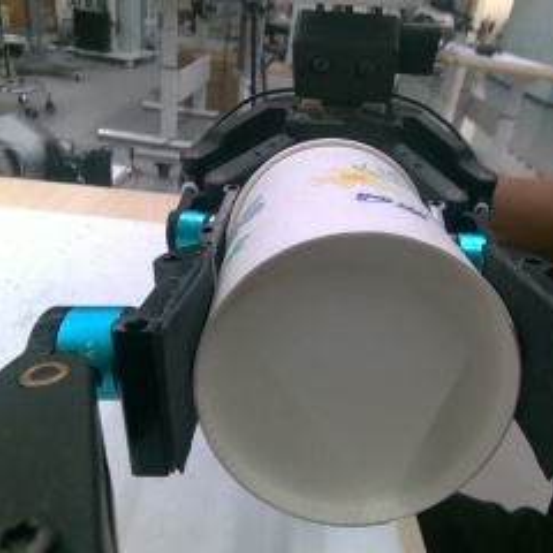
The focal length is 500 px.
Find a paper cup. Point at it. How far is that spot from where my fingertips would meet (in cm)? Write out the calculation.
Where the fingertips would meet: pixel (344, 309), depth ≈ 11.4 cm
Paper cup: pixel (358, 374), depth ≈ 7.8 cm
Forward = object depth − fingertip depth = 7.8 − 11.4 = -3.6 cm
Right of the fingertips ≈ -0.1 cm
Down from the fingertips ≈ 0.8 cm
Straight-line distance = √(forward² + right² + down²) = √((-3.6)² + (-0.1)² + 0.8²) = 3.7 cm
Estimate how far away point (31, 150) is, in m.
1.723
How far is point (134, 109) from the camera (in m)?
3.194
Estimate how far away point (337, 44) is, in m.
0.189
